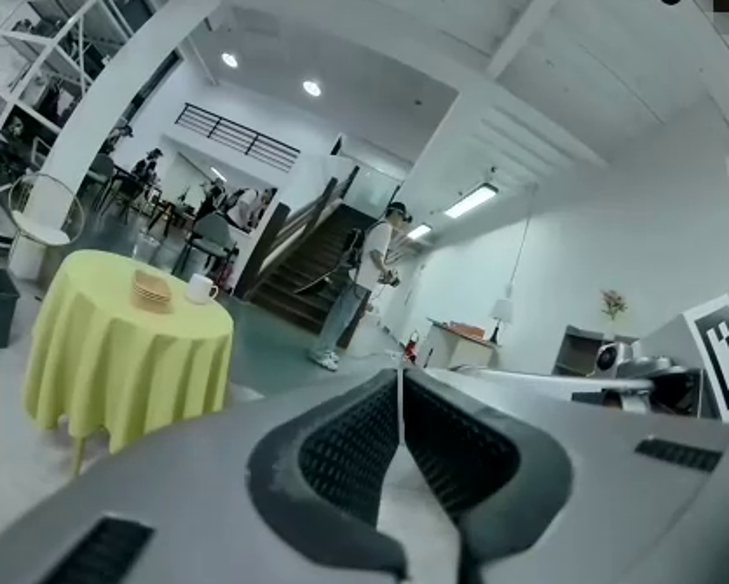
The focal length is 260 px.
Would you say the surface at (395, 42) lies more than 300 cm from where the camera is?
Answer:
No
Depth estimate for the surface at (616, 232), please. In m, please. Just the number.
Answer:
1.263
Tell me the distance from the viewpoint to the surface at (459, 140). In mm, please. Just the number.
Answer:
2074
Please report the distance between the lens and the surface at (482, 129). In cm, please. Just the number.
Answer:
199.1
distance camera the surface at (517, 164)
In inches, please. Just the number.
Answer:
88.2
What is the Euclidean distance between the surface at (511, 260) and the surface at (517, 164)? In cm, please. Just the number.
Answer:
102.8
